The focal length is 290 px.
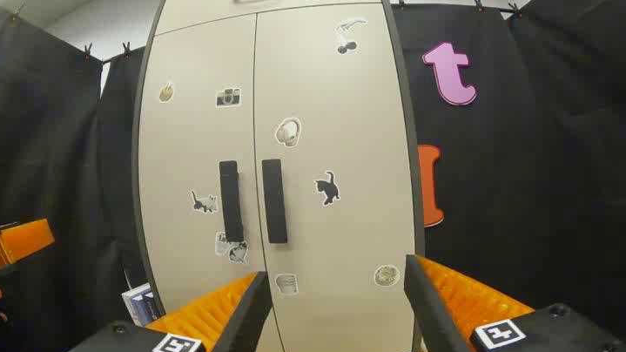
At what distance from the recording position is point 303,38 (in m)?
0.466

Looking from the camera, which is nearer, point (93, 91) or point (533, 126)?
point (533, 126)

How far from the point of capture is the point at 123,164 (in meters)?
0.942

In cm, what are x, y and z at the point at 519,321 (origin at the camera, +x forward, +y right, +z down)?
(6.6, 7.1, 6.2)

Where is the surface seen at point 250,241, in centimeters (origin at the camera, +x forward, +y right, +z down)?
(46.6, -10.9, 13.0)

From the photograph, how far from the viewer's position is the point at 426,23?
783 mm

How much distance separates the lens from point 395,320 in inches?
17.25

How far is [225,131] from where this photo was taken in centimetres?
47.4

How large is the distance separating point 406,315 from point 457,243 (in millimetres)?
425

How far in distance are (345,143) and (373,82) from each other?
0.132m

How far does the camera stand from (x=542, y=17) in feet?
1.644

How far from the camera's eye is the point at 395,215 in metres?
0.440

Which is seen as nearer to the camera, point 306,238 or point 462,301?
point 462,301

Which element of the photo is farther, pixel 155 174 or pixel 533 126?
pixel 533 126

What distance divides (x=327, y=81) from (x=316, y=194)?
22.1 cm

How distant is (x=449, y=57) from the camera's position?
768 mm

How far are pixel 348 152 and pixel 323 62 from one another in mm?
190

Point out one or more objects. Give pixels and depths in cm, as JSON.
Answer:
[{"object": "cabinet", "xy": [335, 320], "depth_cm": 44.9}]
